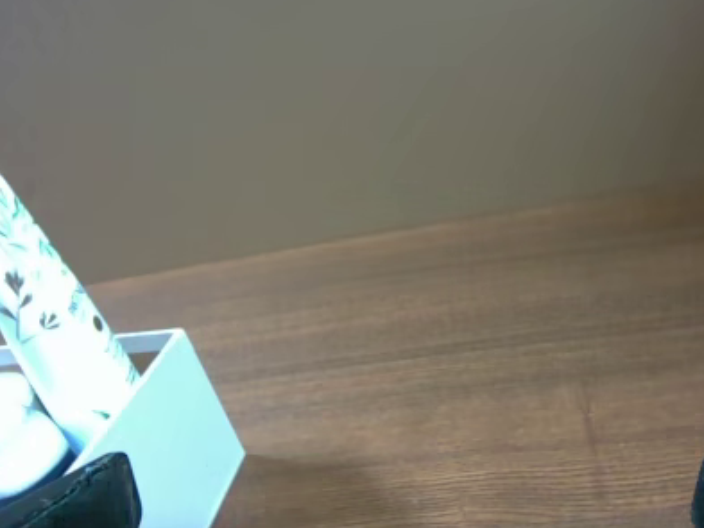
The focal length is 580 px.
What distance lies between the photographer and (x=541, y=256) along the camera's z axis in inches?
20.18

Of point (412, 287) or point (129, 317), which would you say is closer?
point (412, 287)

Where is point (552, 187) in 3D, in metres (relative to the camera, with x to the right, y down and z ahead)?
(0.208, -0.080, 0.583)

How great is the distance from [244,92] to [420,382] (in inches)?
13.32

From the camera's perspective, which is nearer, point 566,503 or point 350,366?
point 566,503

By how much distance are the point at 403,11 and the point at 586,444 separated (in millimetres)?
398

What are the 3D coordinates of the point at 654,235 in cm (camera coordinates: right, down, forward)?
(27.2, -2.6, 49.1)

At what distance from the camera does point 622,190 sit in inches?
22.60

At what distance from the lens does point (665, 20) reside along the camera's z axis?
0.490m

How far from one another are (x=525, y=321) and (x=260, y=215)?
32.6 centimetres

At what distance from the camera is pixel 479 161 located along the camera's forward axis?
0.581 m

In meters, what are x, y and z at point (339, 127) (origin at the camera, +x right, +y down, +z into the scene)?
(-0.011, -0.134, 0.584)

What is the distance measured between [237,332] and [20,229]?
26.8cm

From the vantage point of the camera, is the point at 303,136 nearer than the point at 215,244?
Yes

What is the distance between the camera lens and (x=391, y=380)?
0.418 metres

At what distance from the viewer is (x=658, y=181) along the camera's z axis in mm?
564

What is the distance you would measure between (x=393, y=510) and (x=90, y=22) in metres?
0.507

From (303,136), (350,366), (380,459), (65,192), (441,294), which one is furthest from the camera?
(65,192)

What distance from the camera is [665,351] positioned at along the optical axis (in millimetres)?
363

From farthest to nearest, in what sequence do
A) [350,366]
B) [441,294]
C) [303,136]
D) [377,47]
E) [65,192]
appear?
[65,192], [303,136], [377,47], [441,294], [350,366]

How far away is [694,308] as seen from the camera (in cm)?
39.3

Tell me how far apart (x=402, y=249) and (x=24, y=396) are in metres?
0.373

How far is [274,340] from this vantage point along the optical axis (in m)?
0.507
